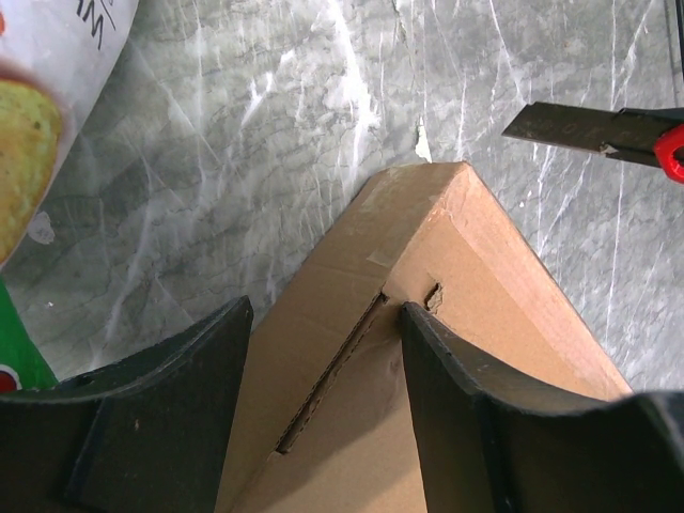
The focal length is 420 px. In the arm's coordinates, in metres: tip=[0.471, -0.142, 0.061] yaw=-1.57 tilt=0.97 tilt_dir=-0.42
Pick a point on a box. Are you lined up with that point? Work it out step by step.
Box: at (322, 438)
Spot straight below the gripper: (318, 307)
Error right in the image ≈ -0.008 m
Error up in the image ≈ -0.040 m
Image right, in the arm's axes = (cos(yaw), sin(yaw)) = (cos(-1.57), sin(-1.57)) = (0.001, -1.000)
Image up, in the arm's axes = (-sin(yaw), cos(yaw)) = (1.000, 0.001)
Move = error right * image right + error up * image up = -0.008 * (0.001, -1.000) + (-0.040) * (1.000, 0.001) = (-0.040, 0.008) m
Target = tip + move = (0.471, -0.142) + (-0.040, 0.008) = (0.431, -0.134) m
Distance to move = sqrt((-0.040)^2 + 0.008^2) = 0.041 m
Lined up (within 0.02 m)? 0.041 >= 0.02, so no
